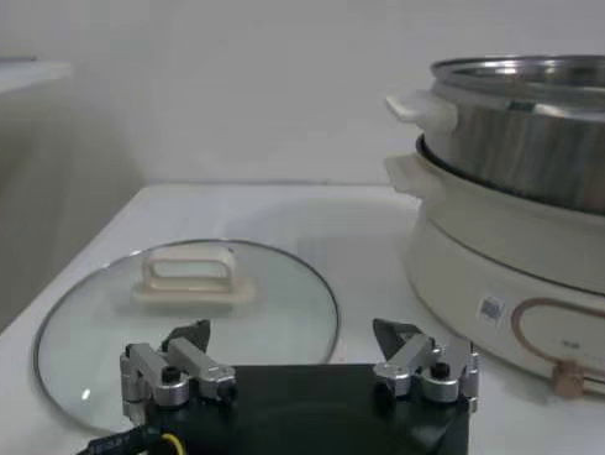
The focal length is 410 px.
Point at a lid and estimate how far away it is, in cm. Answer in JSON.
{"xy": [236, 283], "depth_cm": 38.3}
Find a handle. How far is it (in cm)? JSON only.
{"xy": [422, 109], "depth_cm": 32.1}
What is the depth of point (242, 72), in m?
0.639
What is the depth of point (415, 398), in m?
0.146
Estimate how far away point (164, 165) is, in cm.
71.7
